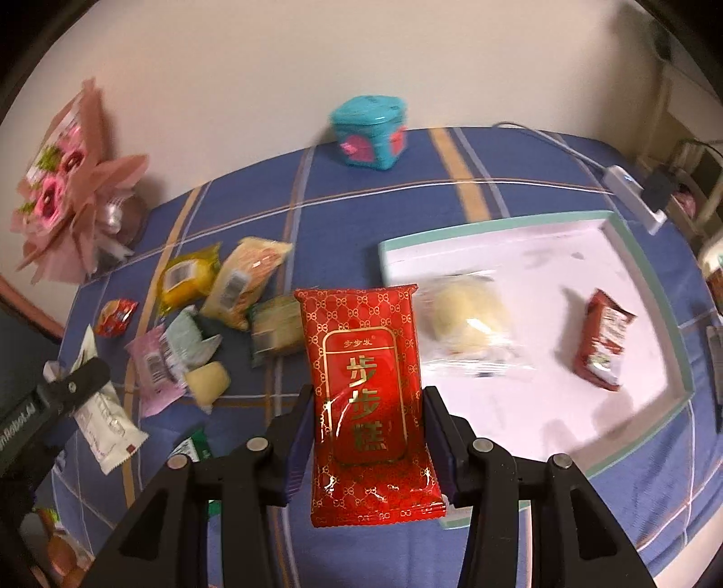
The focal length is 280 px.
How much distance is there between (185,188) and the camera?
41.3 cm

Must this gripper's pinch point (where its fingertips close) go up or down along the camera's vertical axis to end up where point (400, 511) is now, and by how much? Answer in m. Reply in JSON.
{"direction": "down", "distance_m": 0.044}

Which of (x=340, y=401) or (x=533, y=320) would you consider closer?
(x=340, y=401)

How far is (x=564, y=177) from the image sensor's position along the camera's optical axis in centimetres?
28.1

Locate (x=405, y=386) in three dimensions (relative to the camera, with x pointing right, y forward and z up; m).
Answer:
(0.016, 0.113, -0.028)

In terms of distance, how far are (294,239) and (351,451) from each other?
24.8 centimetres

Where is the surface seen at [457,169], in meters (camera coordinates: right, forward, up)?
(0.117, 0.305, 0.190)

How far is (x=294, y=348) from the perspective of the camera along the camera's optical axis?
22.6cm

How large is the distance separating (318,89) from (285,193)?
0.577 feet

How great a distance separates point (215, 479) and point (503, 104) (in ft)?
1.76

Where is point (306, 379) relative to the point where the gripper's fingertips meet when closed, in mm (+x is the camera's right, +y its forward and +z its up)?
(-52, 97, -14)

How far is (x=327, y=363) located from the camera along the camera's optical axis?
116 millimetres

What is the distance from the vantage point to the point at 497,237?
0.24 metres

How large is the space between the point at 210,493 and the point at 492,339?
0.19 m

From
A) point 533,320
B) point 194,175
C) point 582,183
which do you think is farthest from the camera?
point 194,175

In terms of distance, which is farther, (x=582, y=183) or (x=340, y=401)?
(x=582, y=183)

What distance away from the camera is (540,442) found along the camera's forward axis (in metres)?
0.17

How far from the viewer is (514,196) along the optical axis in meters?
0.27

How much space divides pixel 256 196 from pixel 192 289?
17.8cm

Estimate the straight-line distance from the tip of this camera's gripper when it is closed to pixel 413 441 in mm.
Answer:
33

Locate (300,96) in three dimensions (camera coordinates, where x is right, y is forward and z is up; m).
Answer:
(-0.098, 0.308, 0.332)

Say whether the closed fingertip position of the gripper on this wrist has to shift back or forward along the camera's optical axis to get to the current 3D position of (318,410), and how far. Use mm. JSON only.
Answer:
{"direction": "back", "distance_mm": 20}

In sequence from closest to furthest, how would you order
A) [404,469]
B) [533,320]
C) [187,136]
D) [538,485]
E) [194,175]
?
1. [538,485]
2. [404,469]
3. [533,320]
4. [187,136]
5. [194,175]

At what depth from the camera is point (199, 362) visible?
238mm

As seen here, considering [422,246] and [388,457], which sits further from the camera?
[422,246]

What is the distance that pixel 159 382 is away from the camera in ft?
0.71

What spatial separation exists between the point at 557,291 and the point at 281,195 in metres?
0.35
